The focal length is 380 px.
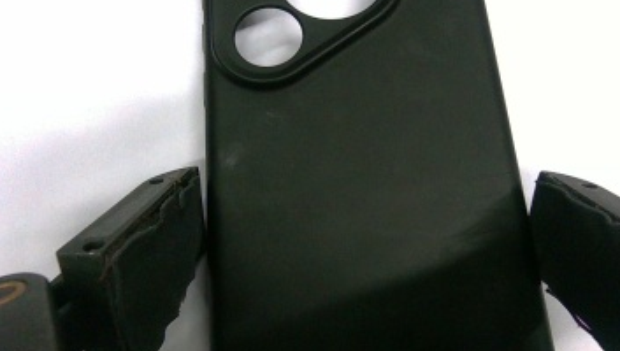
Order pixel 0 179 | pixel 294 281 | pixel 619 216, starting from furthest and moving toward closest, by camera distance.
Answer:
pixel 0 179
pixel 294 281
pixel 619 216

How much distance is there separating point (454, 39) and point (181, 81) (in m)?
0.074

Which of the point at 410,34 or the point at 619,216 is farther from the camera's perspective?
the point at 410,34

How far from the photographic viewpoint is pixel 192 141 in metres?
0.106

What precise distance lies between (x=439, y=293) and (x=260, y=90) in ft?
0.203

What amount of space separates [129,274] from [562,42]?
0.126m

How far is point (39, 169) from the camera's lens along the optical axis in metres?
0.107

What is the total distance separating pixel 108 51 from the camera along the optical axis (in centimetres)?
11.3

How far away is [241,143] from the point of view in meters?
0.090

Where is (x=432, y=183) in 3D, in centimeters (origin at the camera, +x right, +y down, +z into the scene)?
(2.8, 0.2, 8.5)

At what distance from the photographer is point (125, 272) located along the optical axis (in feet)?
0.202

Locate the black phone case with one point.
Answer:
(362,185)

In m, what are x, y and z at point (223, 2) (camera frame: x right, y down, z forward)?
(-0.023, -0.047, 0.105)

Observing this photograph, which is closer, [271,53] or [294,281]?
[294,281]

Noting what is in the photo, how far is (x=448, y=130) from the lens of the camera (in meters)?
0.087

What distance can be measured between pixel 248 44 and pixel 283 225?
55mm

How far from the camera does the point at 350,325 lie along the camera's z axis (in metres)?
0.082

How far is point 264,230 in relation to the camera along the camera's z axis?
0.086m
